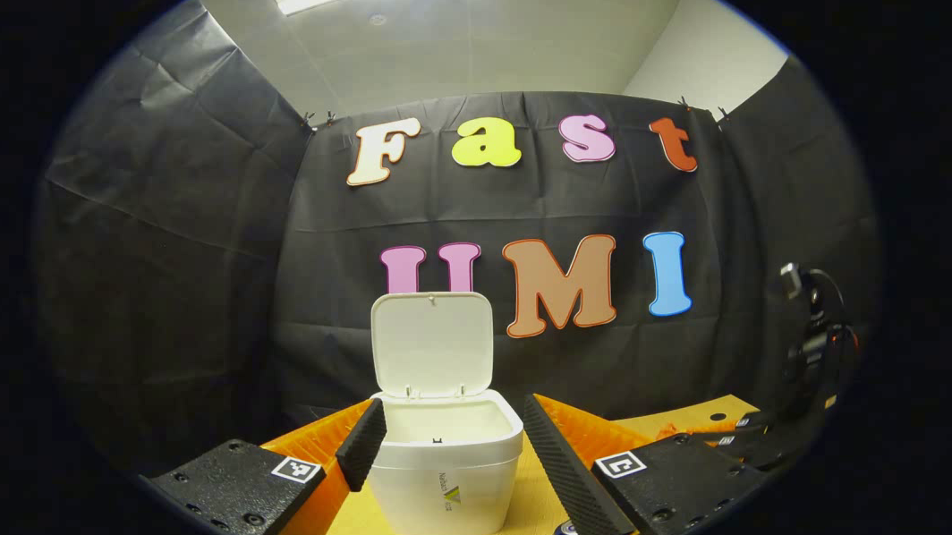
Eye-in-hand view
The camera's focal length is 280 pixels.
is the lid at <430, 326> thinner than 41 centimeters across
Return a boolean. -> true
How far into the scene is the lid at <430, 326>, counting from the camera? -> 0.422 meters
